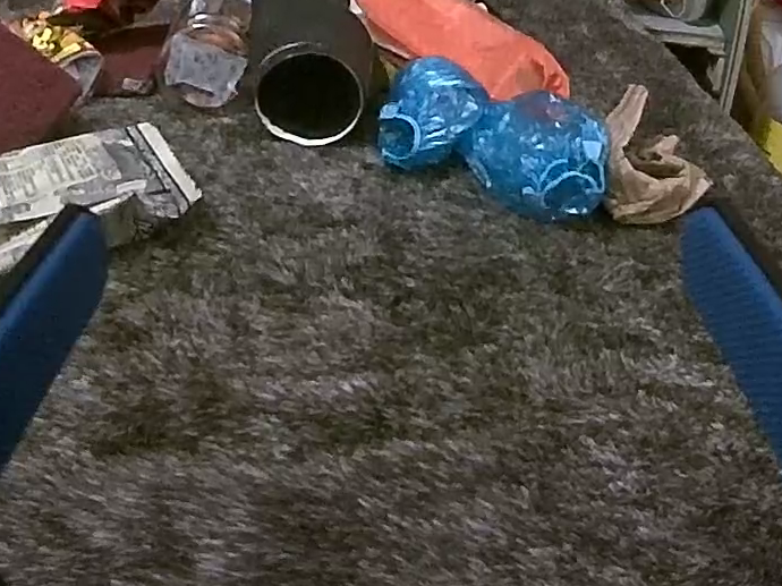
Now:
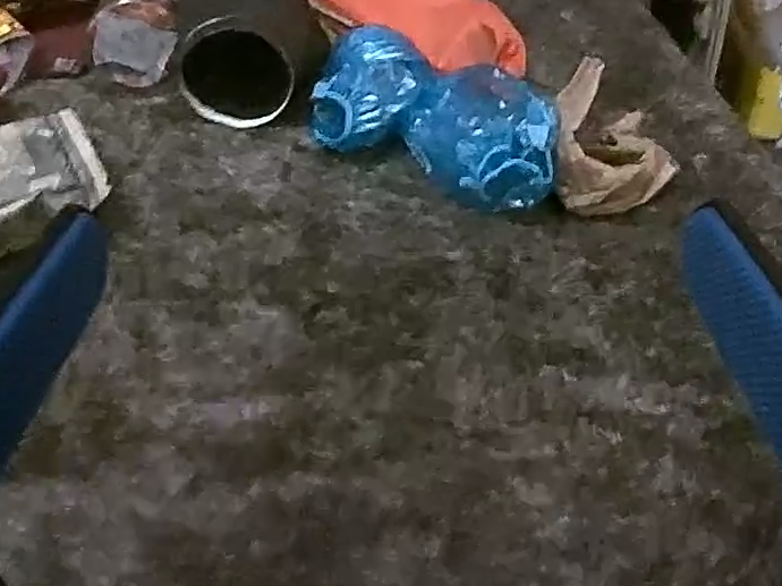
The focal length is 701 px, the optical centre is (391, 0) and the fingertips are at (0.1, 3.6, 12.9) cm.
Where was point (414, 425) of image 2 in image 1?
[495, 398]
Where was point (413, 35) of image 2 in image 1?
[468, 67]
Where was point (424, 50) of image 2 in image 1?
[480, 80]
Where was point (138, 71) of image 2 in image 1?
[208, 93]
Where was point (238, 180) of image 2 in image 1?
[312, 193]
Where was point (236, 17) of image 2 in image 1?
[311, 43]
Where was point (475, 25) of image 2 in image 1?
[524, 60]
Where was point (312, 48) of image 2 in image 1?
[375, 76]
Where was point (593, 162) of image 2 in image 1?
[640, 175]
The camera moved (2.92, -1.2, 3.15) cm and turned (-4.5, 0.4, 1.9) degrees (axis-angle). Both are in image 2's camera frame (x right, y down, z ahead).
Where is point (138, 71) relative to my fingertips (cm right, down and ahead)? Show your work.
In image 1: (208, 93)
Lens distortion: too large to triangulate
Estimated depth ≈ 35.1 cm
Right of the camera ≈ -13.3 cm
Down from the camera ≈ 3.8 cm
Offset = (right, down, depth) − fingertips = (-13.3, 3.8, 35.1) − (0.1, 3.6, 12.9) = (-13.4, 0.2, 22.2) cm
Between the fingers? no
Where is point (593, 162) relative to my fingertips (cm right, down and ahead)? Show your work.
In image 1: (640, 175)
Lens distortion: too large to triangulate
Estimated depth ≈ 24.7 cm
Right of the camera ≈ 7.5 cm
Down from the camera ≈ 6.0 cm
Offset = (right, down, depth) − fingertips = (7.5, 6.0, 24.7) − (0.1, 3.6, 12.9) = (7.4, 2.4, 11.8) cm
Between the fingers? no
